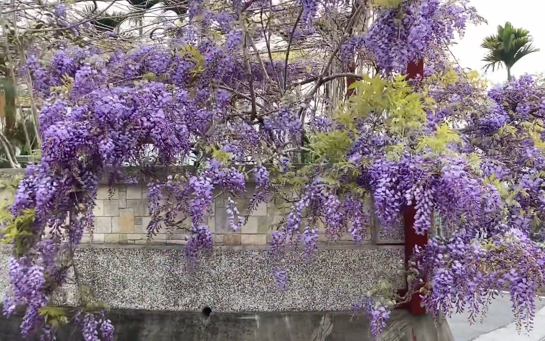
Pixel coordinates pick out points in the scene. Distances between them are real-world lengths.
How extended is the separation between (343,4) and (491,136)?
1644 millimetres

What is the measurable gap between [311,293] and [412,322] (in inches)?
32.4

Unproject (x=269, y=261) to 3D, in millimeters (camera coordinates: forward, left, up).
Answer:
(3203, 21, -730)

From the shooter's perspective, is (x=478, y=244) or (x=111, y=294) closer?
(x=478, y=244)

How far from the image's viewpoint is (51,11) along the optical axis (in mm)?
3928

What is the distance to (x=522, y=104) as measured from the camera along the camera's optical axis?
3.25m

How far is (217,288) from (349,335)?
3.63 ft

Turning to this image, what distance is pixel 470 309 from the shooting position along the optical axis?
96.7 inches

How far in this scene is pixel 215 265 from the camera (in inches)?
127

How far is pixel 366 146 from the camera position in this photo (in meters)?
2.65

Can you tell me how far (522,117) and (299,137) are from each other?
180 centimetres

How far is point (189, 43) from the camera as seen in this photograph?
3205 millimetres

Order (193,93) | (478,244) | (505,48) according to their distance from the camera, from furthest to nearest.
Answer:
(505,48), (193,93), (478,244)

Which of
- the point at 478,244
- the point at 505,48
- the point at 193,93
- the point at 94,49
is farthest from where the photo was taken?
the point at 505,48

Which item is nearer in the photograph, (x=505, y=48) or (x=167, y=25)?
(x=167, y=25)

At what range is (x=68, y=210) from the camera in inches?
99.1

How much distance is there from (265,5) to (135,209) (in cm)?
205

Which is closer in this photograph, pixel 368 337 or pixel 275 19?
pixel 368 337

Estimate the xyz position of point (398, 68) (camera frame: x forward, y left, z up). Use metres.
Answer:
(2.66, -0.83, 0.68)

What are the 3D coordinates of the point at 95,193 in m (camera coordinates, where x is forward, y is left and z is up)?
(2.56, 1.13, -0.15)

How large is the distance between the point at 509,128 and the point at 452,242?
3.70 ft

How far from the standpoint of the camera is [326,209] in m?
2.59

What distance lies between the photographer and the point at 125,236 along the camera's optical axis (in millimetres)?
3326
